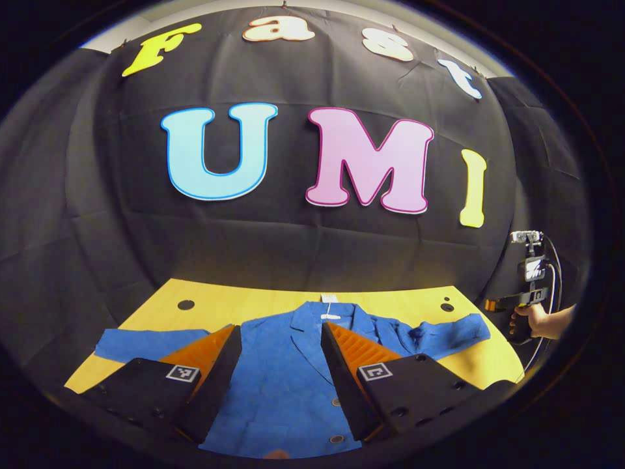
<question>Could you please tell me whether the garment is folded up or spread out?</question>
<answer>It is spread out flat with its sleeves extended to the sides.</answer>
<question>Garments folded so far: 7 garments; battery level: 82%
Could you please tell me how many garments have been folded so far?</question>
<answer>7 garments</answer>
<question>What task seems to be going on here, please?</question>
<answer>It looks like a hand-held gripper setup is being used to handle or fold a piece of clothing.</answer>
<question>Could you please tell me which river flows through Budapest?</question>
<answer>The Danube flows through Budapest.</answer>
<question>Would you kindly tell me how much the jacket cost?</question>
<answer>I can't tell its price from the photo.</answer>
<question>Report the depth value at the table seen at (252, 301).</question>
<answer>56 centimeters</answer>
